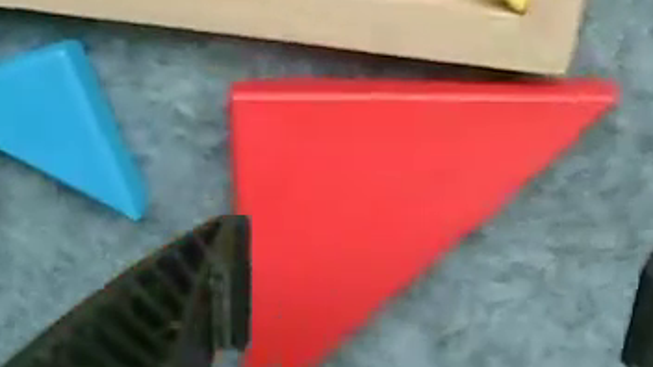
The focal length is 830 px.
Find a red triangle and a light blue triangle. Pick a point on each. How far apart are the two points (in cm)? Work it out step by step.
Red triangle: at (362, 178), depth ≈ 14.8 cm
Light blue triangle: at (36, 104), depth ≈ 14.9 cm
Gap across the image ≈ 5.9 cm
Depth gap = 14.9 − 14.8 = 0.1 cm
Distance = √(gap across the image² + depth gap²) = √(5.9² + 0.1²) = 5.9 cm
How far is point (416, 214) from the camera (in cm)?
15.0
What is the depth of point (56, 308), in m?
0.17
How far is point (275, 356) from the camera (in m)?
0.16
